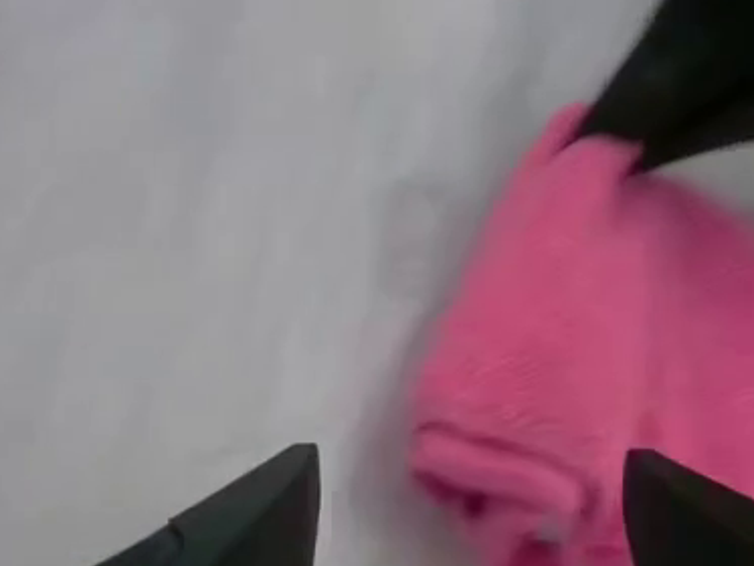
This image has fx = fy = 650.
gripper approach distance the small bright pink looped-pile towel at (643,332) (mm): 86
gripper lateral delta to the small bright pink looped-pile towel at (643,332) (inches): right by 2.2
